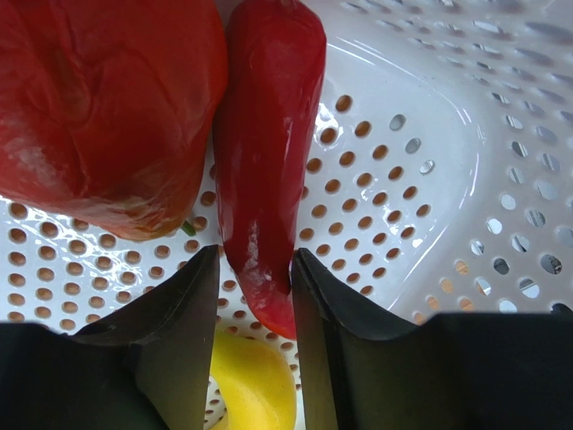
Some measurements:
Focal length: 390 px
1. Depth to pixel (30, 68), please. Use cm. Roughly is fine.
6 cm
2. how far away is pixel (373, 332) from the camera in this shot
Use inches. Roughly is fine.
3 in
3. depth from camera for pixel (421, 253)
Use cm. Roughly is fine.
18 cm
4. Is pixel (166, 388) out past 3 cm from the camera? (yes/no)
yes
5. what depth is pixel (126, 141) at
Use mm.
72 mm
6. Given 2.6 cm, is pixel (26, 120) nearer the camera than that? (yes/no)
no
